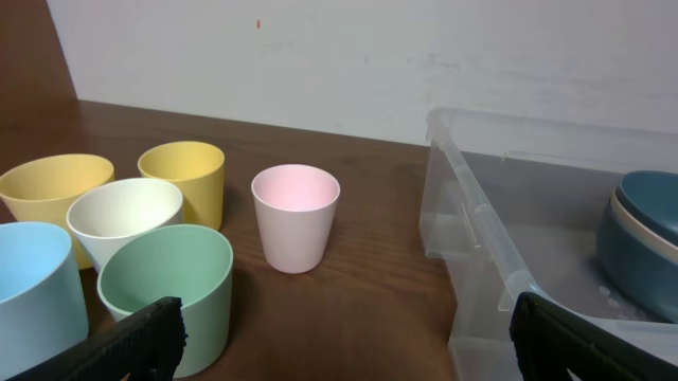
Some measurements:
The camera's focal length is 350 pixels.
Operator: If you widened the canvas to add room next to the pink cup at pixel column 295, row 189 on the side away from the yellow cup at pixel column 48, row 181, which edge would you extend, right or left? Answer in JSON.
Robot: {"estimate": "right"}
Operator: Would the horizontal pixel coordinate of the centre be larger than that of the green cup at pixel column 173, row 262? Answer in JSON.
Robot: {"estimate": "yes"}
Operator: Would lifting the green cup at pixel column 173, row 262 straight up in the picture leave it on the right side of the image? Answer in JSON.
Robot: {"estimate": "no"}
